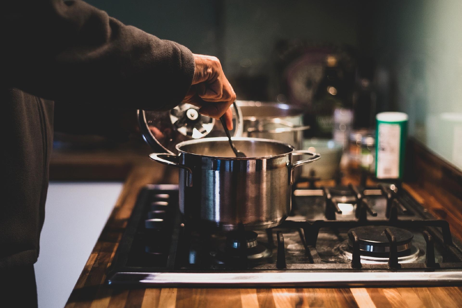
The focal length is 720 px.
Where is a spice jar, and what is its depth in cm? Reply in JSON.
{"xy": [368, 153], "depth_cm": 179.3}
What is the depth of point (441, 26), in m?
1.638
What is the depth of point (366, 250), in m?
1.278
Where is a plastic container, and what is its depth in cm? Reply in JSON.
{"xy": [391, 144], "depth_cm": 171.1}
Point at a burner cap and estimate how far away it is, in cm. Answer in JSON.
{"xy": [380, 239], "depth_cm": 128.4}
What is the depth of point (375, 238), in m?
1.287
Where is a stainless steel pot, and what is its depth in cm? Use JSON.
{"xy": [235, 181], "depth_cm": 117.6}
